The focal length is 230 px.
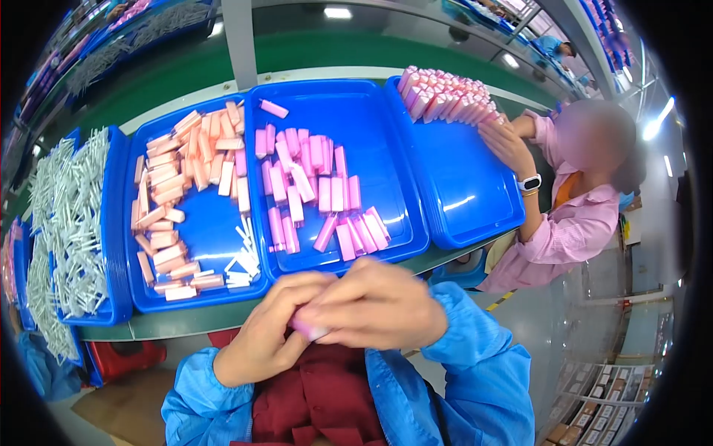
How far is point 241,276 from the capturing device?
0.936 ft

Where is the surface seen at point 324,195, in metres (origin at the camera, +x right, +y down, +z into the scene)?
(-0.032, -0.044, 0.321)

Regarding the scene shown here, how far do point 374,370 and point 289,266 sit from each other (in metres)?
0.181

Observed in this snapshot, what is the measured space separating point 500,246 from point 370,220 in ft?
2.078

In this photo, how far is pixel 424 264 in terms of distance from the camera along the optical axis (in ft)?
1.197

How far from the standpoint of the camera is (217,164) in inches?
11.29

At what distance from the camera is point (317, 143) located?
1.035 ft

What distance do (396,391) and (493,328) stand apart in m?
0.137

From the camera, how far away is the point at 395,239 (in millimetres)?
348

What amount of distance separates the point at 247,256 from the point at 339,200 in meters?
0.153

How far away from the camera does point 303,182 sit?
30.1 centimetres

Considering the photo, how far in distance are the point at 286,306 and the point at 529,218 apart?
51.7 centimetres

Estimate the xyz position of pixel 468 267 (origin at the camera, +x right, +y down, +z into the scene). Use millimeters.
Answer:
(635, 213, 1050)

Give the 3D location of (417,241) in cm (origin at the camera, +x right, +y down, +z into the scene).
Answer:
(11.2, 2.4, 35.0)

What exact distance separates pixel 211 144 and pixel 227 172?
6.2 cm

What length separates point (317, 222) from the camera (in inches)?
12.54

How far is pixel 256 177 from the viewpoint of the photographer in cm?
29.6

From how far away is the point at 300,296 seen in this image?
0.186 metres
